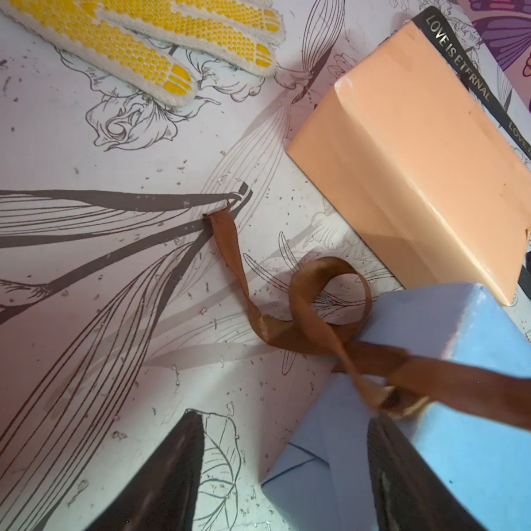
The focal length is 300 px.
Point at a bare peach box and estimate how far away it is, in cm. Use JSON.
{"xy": [398, 146], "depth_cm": 17.9}
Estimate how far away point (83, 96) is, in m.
0.170
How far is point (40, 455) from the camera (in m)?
0.125
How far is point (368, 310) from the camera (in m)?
0.210
